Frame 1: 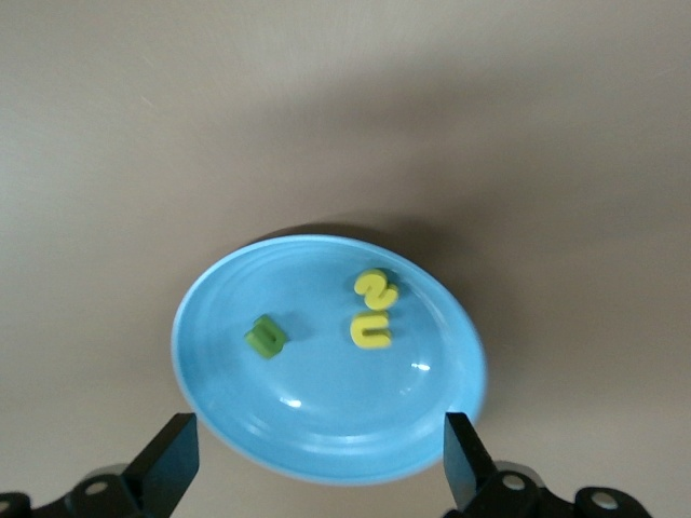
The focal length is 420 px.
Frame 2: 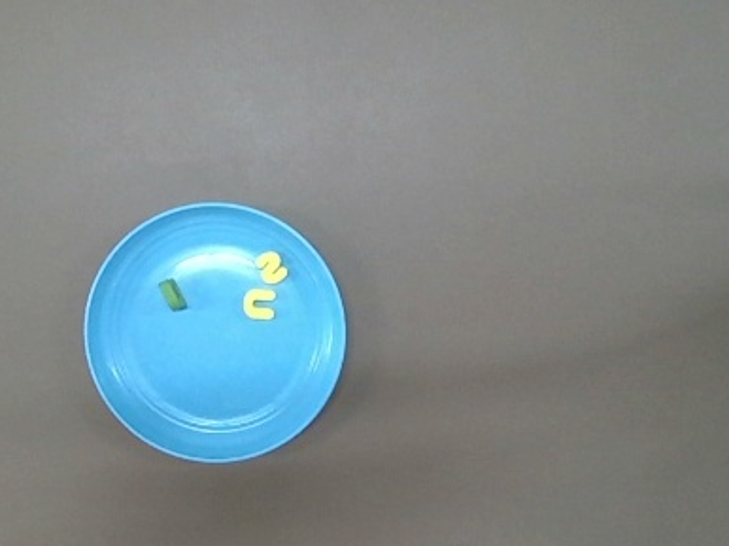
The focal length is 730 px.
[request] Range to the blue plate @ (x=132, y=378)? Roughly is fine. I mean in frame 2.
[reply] approx. 56 cm
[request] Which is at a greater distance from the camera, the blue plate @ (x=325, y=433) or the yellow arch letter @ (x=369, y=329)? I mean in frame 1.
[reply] the blue plate
